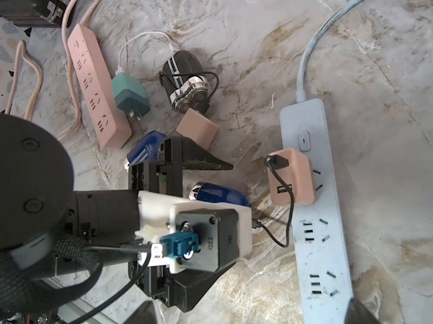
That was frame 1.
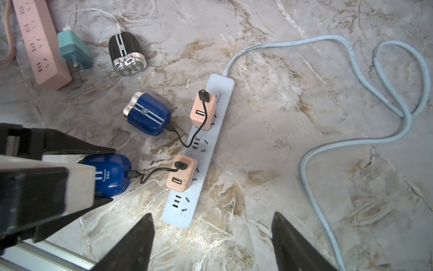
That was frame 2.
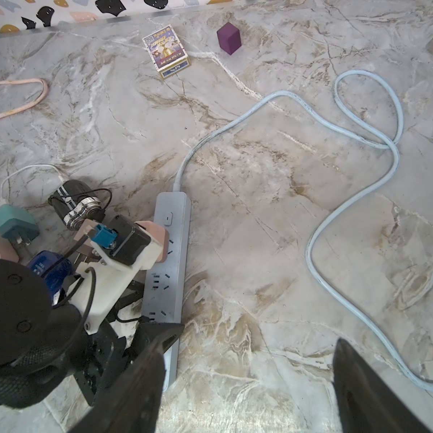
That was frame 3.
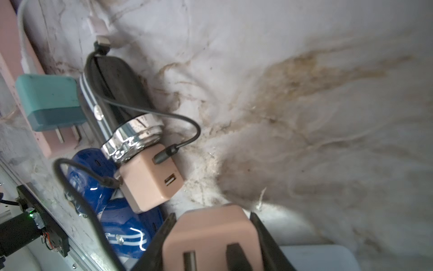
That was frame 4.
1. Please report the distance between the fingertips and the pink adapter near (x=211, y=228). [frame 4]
Approximately 3.5 cm
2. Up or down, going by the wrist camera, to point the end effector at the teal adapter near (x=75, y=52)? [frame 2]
Up
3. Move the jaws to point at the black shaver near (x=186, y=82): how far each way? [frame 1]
Left by 8.0 cm / up by 4.6 cm
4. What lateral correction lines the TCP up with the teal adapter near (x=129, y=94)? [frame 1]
Left by 16.7 cm
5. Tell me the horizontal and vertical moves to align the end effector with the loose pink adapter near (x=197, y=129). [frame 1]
Left by 6.5 cm / up by 0.2 cm
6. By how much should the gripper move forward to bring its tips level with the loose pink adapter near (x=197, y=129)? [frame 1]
Approximately 21.7 cm
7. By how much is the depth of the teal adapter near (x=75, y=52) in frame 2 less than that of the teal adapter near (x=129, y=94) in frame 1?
7.1 cm
